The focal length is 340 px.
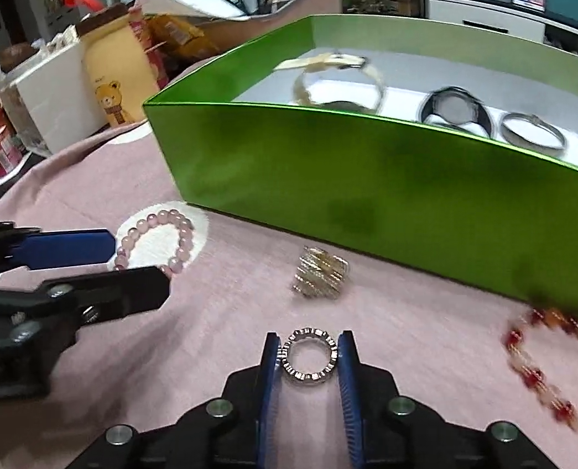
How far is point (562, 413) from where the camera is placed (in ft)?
0.285

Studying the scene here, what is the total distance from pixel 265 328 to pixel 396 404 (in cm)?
8.3

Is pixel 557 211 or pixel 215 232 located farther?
pixel 215 232

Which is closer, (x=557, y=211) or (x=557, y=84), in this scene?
(x=557, y=211)

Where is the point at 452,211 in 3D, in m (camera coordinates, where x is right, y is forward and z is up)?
(0.061, 0.116, 0.009)

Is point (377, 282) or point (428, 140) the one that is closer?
point (428, 140)

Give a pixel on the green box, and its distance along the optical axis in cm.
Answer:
[427, 189], 11.6 cm

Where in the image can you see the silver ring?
(308, 356)

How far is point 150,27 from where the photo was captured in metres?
0.370

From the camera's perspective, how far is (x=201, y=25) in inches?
14.94

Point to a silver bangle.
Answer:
[531, 132]

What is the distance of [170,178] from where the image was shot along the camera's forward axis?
9.57 inches

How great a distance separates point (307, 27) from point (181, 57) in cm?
22.1

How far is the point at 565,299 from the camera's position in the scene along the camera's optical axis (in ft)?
0.361

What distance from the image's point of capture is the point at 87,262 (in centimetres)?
16.4

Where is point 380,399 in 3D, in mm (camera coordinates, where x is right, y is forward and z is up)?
(23, 76, -42)

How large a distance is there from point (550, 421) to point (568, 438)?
0.50 inches

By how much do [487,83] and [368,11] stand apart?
178.4 cm

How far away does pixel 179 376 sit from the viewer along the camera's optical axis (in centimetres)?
13.4

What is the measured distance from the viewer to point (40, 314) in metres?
0.077
